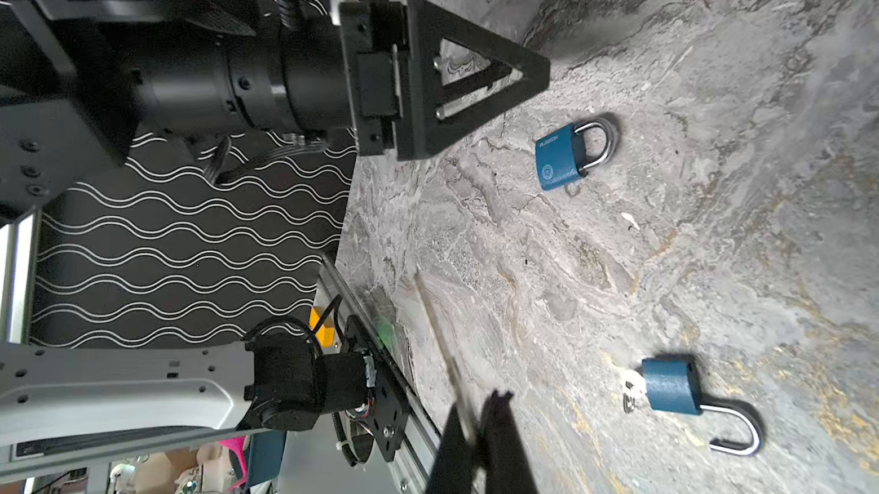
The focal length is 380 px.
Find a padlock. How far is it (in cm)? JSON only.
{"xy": [563, 164], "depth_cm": 26.3}
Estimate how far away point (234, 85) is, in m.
0.18
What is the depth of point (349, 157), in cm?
70.8
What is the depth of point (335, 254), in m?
0.72
